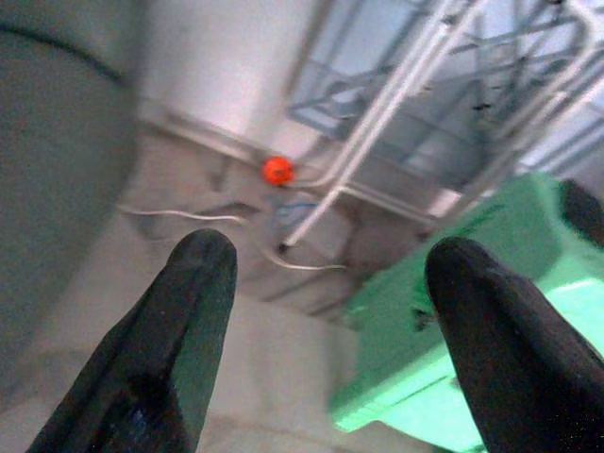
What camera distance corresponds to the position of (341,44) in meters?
0.81

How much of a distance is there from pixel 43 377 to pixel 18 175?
0.41 metres

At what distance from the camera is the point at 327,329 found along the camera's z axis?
90.3 cm

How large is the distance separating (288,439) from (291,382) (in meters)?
0.11

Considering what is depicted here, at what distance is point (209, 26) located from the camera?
0.87 meters

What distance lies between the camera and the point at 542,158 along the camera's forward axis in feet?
3.18

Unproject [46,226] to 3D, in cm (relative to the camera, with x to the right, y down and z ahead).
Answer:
(-28.0, 0.0, 40.8)

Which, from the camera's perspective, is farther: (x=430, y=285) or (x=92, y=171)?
(x=92, y=171)

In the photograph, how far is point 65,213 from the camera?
43.2 centimetres

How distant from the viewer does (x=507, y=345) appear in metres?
0.07

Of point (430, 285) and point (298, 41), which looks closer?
point (430, 285)

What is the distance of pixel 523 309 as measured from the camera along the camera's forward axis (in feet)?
0.22

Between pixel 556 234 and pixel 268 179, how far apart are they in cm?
75.7

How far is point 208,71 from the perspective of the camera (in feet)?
3.08

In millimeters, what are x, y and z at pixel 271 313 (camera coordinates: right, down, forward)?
(-80, 198, 868)

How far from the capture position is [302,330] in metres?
0.88

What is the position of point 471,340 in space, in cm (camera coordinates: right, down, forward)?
(3.4, 2.4, 7.9)

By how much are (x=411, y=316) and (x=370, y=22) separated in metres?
0.59

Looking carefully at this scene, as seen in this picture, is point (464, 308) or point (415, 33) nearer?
point (464, 308)

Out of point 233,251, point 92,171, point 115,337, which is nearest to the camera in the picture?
point 115,337

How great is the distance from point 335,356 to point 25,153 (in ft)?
2.31

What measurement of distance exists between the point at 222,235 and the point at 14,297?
1.268 feet

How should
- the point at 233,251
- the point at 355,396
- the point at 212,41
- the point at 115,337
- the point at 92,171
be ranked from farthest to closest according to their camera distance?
the point at 212,41 > the point at 355,396 > the point at 92,171 > the point at 233,251 > the point at 115,337
